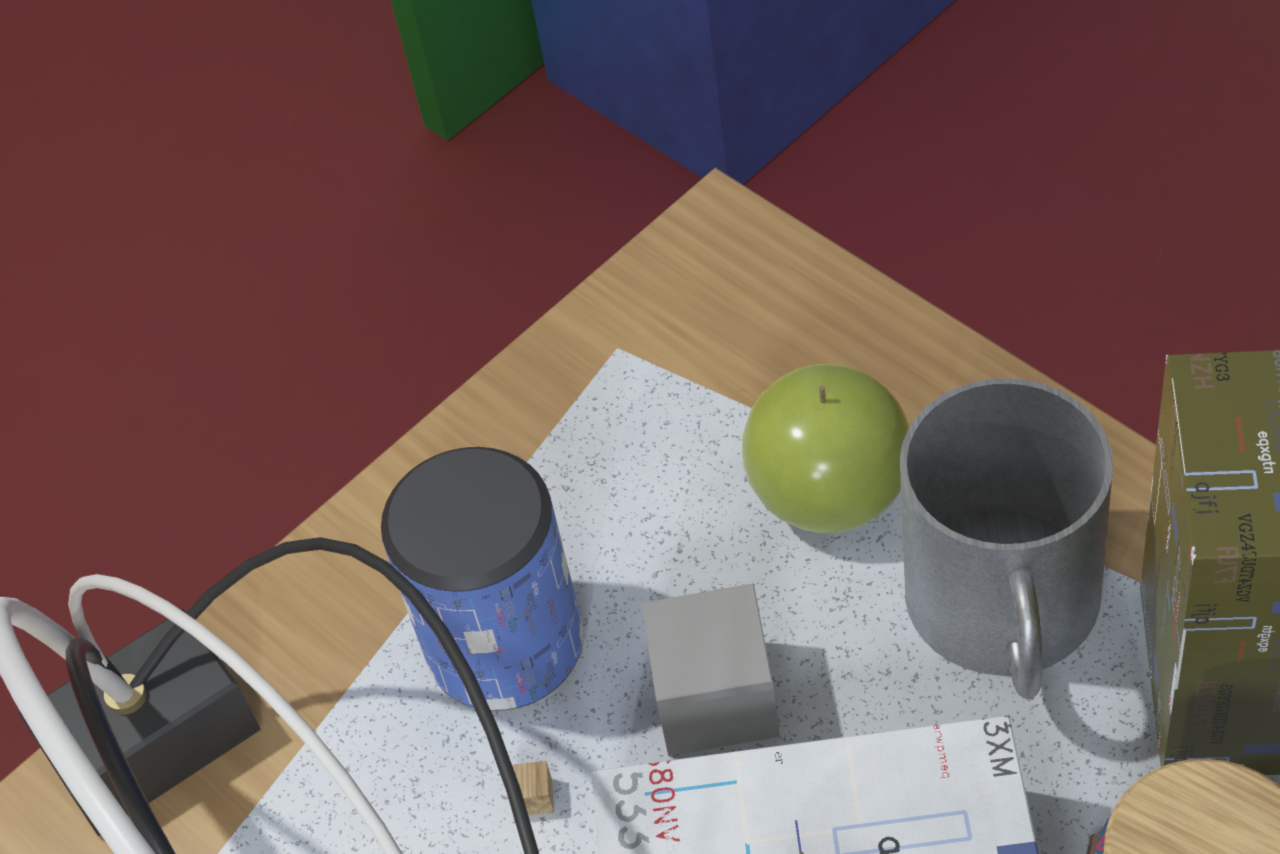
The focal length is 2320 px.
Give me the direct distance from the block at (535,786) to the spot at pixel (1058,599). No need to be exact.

Looks like 24 centimetres.

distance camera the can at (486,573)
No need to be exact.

It's 97 centimetres away.

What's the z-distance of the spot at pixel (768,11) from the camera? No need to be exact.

205 centimetres from the camera.

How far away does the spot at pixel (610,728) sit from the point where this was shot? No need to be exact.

Approximately 104 centimetres.

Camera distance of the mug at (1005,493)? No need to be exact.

About 107 centimetres.

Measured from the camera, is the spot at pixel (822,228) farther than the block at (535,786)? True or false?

true

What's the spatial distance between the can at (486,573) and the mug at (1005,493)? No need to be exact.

Around 26 centimetres, point to point.

